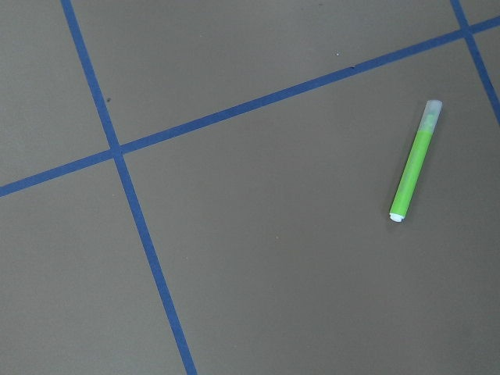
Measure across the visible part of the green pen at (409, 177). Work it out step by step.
Physical span ≈ 13.5 cm
Edge pixels: (395, 221), (435, 100)
Span in pixels = √((435 − 395)² + (221 − 100)²) = 127 px
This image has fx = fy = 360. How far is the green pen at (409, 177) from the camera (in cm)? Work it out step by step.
Distance = focal length × physical span / span in pixels = 360 × 13.5 / 127 = 38.3 cm
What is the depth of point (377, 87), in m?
0.392
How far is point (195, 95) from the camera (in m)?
0.387
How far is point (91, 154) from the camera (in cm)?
38.1
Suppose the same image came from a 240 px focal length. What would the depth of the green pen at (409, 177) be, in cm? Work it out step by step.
Distance = focal length × physical span / span in pixels = 240 × 13.5 / 127 = 25.5 cm
